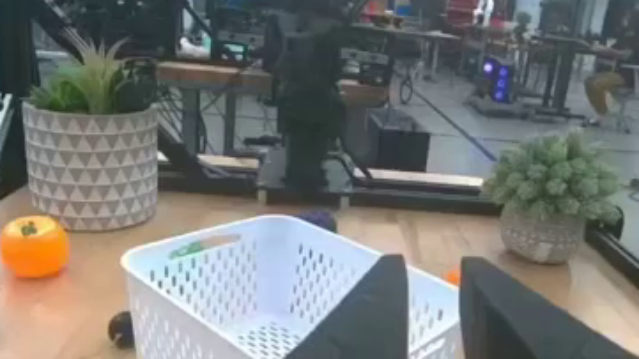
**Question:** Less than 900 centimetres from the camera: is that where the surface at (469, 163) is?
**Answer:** Yes

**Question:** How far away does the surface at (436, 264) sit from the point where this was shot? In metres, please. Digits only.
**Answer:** 0.614

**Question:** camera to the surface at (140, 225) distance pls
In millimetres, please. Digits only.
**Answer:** 657

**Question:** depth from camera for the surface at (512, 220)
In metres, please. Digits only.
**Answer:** 0.628

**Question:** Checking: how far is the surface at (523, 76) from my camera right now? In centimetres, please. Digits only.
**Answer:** 475.2

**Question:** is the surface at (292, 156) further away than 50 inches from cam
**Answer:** No

